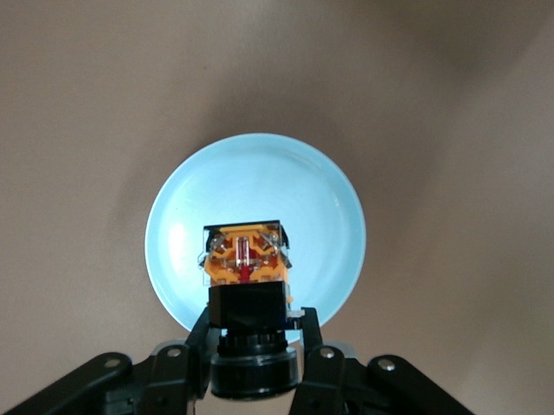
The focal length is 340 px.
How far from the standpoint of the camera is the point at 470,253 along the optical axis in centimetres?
34.7

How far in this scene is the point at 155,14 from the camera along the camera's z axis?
26.0 centimetres

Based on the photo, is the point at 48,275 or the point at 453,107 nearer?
the point at 48,275

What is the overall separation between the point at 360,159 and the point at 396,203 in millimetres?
57

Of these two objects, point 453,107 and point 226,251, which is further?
point 453,107

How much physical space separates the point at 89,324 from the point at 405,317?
0.970ft

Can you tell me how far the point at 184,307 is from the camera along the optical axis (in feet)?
0.920

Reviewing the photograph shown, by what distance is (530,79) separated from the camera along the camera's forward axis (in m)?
0.334

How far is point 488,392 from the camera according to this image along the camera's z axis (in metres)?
0.377

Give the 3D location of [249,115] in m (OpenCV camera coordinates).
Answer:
(-0.025, -0.081, 0.284)

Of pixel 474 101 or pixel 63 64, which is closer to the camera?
pixel 63 64

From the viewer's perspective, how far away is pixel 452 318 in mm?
353

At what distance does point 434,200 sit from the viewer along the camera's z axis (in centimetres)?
33.0

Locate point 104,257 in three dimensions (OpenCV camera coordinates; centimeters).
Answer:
(-14.5, 3.8, 27.6)

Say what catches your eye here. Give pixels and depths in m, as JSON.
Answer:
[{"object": "orange switch", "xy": [244, 258], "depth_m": 0.143}]

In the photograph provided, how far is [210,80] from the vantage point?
27.4 cm

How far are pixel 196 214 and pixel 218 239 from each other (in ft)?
0.445

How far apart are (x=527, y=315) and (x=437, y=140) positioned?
0.753 feet
